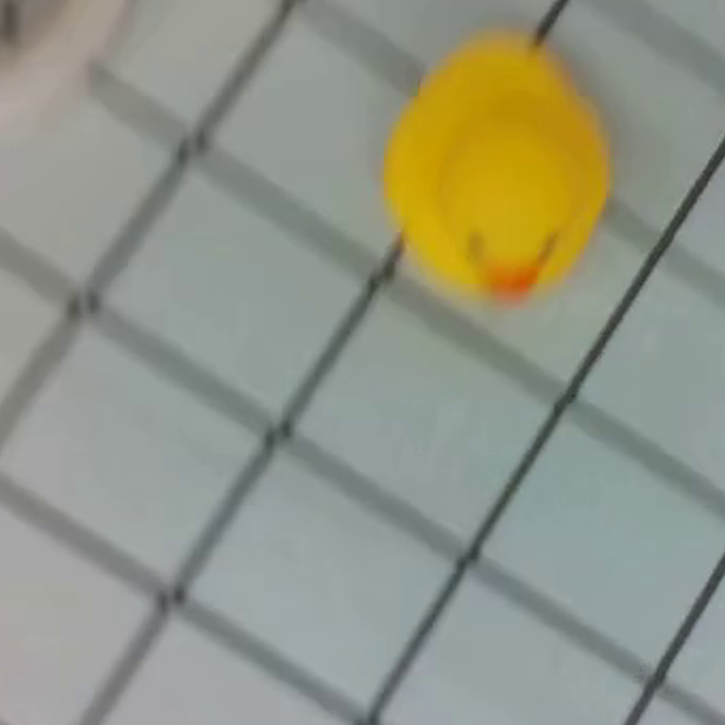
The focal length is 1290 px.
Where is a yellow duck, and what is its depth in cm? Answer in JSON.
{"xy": [495, 158], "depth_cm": 25.5}
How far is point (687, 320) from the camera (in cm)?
29.6
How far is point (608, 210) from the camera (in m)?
0.297
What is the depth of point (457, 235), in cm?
25.9
